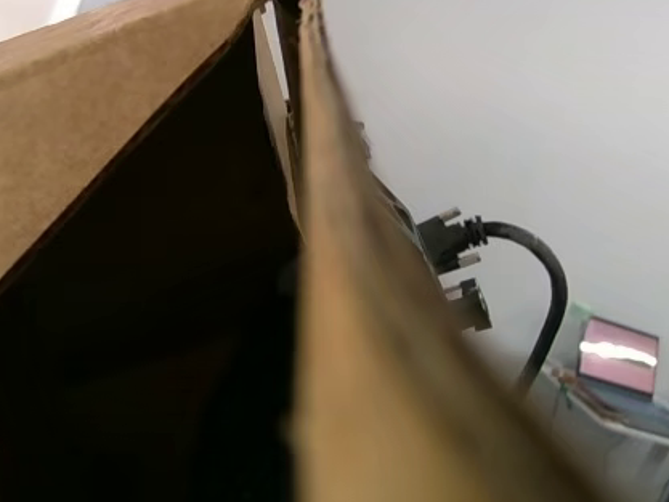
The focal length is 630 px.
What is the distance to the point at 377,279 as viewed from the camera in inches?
3.02

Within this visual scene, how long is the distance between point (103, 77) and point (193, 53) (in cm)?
1.1

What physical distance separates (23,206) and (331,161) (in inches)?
1.54

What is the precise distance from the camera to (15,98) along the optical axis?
2.73 inches

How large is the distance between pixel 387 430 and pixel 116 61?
0.05 meters

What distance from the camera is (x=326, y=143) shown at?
0.09 metres

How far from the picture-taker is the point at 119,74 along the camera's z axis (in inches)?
2.69

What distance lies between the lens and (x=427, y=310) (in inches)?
2.95

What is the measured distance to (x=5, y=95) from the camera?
0.07m

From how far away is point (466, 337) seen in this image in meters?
0.08

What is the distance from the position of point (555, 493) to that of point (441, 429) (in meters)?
0.01

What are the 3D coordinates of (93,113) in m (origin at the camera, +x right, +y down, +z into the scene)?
(-0.027, -0.015, 0.067)

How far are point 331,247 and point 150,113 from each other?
2.8cm

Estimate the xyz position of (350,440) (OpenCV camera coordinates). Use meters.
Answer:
(0.002, 0.020, 0.068)

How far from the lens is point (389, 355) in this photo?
0.229 feet

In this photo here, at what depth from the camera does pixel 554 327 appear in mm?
204

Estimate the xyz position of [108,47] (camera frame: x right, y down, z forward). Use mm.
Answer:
(-26, -23, 69)
